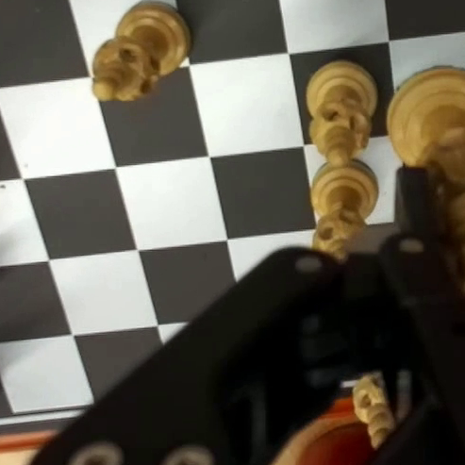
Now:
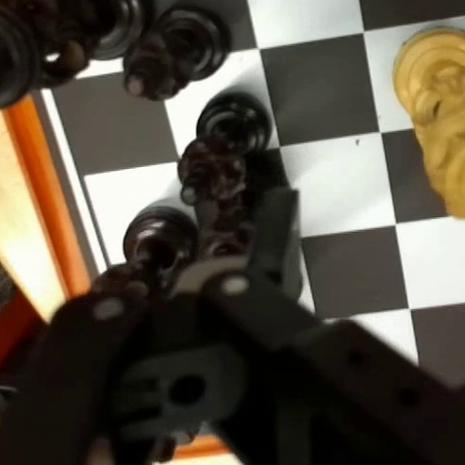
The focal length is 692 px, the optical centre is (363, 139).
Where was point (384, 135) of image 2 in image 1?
[27, 182]
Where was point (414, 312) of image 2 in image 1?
[77, 338]
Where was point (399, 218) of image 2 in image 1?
[51, 254]
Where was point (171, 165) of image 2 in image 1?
out of view
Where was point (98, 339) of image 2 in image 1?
on the gripper
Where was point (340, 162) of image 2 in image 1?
out of view
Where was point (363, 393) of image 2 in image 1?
on the gripper
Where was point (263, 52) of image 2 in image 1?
out of view
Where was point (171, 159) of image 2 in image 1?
out of view
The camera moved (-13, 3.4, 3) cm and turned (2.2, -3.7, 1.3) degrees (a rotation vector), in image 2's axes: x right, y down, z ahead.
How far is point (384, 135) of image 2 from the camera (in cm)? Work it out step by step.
In image 1: (27, 182)
Lens distortion: small
With the camera's turn undone = (27, 182) rotated by (-2.2, 3.7, -1.3) degrees = (81, 214)
Parallax in x = 81 - 384 = -303 px
Pixels from centre = 81 - 363 = -282 px
Depth = (focal length * move right - pixels from centre * move ahead) / parallax = (692 * (-13) - (-282) * 3) / (-303) = (-8996 - (-846)) / (-303) = -8150 / (-303) = 26.9 cm
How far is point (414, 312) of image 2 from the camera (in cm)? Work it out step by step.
In image 1: (77, 338)
Lens distortion: small
With the camera's turn undone = (77, 338) rotated by (-2.2, 3.7, -1.3) degrees = (130, 368)
Parallax in x = 130 - 414 = -284 px
Pixels from centre = 130 - 363 = -233 px
Depth = (focal length * move right - pixels from centre * move ahead) / parallax = (692 * (-13) - (-233) * 3) / (-284) = (-8996 - (-699)) / (-284) = -8297 / (-284) = 29.2 cm
